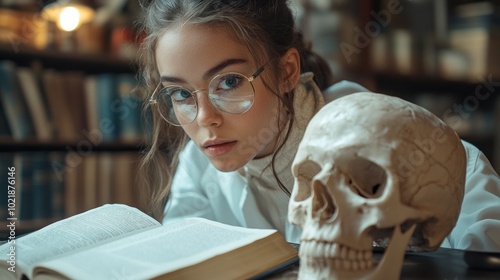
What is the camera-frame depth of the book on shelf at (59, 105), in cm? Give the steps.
Edge pixels: (50, 70), (70, 140)
Physical size parallel to the image plane ≈ 29.4 cm
Size in the image = √((70 - 50)² + (140 - 70)²) = 73 px
Focal length ≈ 560 px
Depth = focal length × physical size / size in the image = 560 × 29.4 / 73 = 225.5 cm
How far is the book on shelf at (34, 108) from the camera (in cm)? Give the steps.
Edge pixels: (23, 67), (47, 140)
Physical size parallel to the image plane ≈ 29.6 cm
Size in the image = √((47 - 23)² + (140 - 67)²) = 77 px
Depth = focal length × physical size / size in the image = 560 × 29.6 / 77 = 215.3 cm
